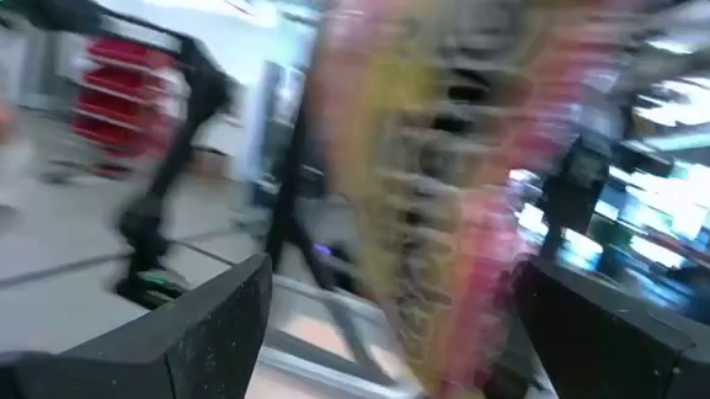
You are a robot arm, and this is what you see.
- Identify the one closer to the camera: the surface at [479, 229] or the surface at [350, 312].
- I'd say the surface at [479, 229].
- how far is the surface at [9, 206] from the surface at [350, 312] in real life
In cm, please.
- Somewhere around 336.9 centimeters.
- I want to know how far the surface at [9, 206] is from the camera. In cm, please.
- Approximately 285.0 centimeters.
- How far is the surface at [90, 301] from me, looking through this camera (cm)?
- Close to 203.1 centimeters.
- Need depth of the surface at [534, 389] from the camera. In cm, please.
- The depth is 48.9 centimeters.
